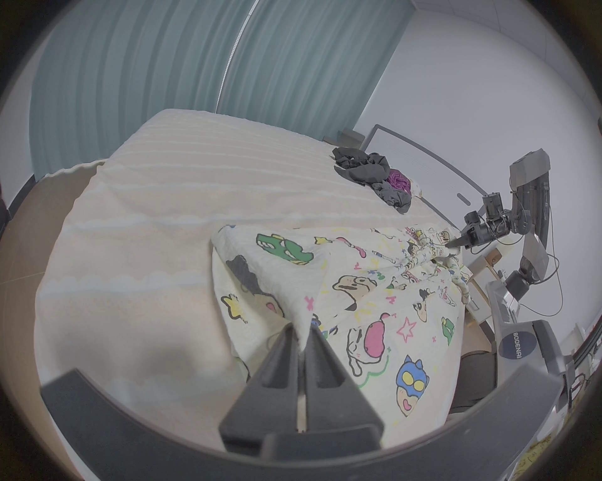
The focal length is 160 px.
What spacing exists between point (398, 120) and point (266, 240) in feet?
6.879

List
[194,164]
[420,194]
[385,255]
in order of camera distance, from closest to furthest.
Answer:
1. [385,255]
2. [194,164]
3. [420,194]

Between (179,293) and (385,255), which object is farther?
(385,255)

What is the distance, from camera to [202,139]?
0.357 metres

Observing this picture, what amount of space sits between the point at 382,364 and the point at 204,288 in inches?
5.85

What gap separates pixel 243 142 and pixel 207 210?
383 mm

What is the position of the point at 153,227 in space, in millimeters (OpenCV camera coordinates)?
(-149, -14, 131)

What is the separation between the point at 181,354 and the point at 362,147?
225.0 centimetres

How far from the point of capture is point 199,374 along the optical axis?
0.069 metres

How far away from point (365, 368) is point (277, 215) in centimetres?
19.8

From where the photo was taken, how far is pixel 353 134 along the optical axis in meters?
1.764

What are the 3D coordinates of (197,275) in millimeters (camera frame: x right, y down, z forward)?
(-85, 29, 120)

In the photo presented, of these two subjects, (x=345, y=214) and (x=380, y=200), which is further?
(x=380, y=200)

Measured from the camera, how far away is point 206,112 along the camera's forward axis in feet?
2.474

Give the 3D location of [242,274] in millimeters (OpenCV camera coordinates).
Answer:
(-40, 24, 108)

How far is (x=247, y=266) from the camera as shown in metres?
0.108

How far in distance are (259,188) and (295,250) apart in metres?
0.165

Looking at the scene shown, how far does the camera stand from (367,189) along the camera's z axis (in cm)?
56.2

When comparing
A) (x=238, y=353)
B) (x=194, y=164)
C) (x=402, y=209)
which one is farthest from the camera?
(x=402, y=209)

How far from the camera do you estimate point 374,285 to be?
13.8 cm

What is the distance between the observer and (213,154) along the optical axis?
12.03 inches

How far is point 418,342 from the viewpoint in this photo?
0.399ft

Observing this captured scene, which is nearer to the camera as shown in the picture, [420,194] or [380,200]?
[380,200]
